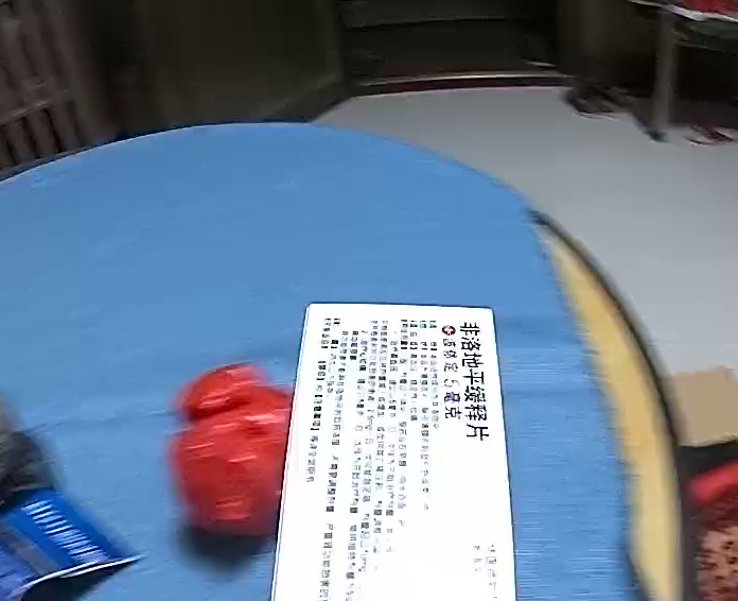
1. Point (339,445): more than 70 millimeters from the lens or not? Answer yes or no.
Yes
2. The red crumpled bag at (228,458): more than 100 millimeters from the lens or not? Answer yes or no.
Yes
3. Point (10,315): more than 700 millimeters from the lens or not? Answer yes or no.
No
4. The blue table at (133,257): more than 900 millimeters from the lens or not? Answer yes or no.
No
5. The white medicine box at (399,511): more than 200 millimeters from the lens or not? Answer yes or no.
No
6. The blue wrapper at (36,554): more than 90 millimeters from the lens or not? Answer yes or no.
Yes
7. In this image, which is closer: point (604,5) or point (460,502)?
Point (460,502)
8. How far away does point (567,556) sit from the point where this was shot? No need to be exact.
222 millimeters
